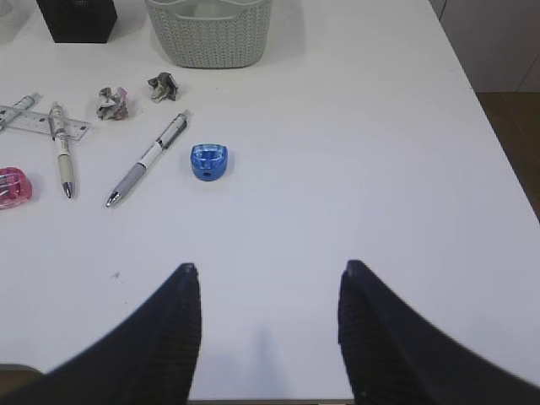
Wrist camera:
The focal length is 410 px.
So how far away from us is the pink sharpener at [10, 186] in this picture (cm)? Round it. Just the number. 40
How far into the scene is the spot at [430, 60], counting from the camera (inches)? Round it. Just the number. 22
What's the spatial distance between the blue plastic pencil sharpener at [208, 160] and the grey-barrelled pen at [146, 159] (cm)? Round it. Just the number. 7
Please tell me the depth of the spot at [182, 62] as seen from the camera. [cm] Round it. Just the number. 53
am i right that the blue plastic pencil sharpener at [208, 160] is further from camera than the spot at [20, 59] No.
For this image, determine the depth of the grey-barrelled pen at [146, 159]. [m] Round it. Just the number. 0.43
